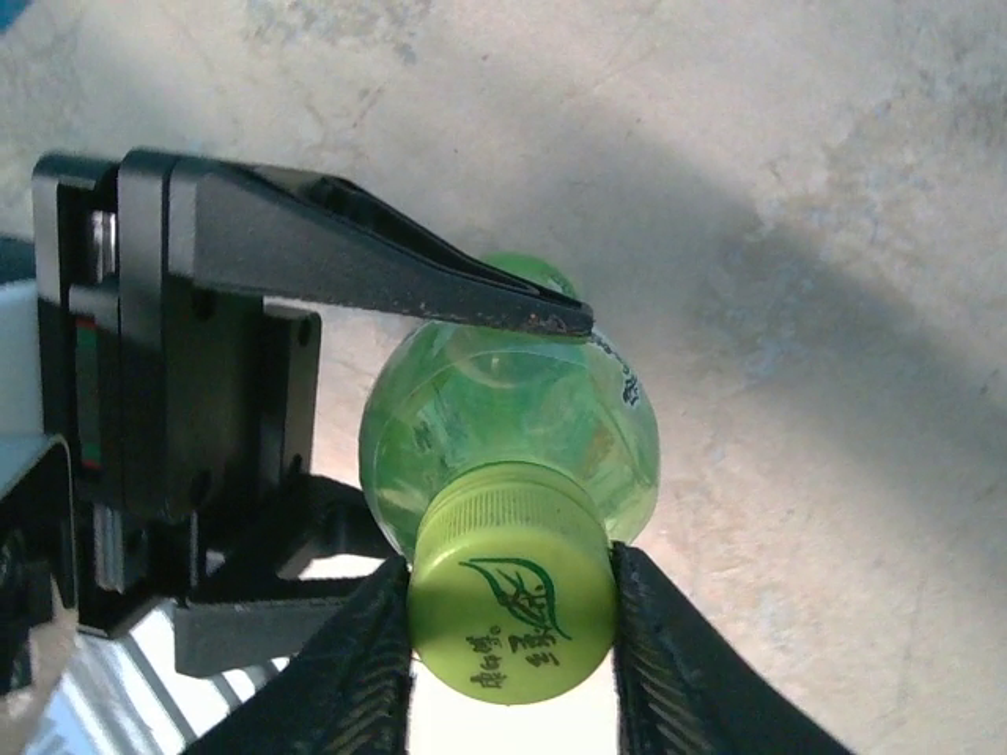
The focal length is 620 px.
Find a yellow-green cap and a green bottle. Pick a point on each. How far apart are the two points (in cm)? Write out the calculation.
Yellow-green cap: at (512, 585), depth ≈ 8.4 cm
Green bottle: at (509, 433), depth ≈ 11.2 cm
Difference in the image plane ≈ 1.8 cm
Depth difference = 11.2 - 8.4 = 2.8 cm
Total distance = sqrt(difference in the image plane^2 + depth difference^2) = sqrt(1.8^2 + 2.8^2) = 3.3 cm
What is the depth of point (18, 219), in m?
0.403
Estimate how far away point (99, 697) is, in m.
0.322
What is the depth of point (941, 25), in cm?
28.6
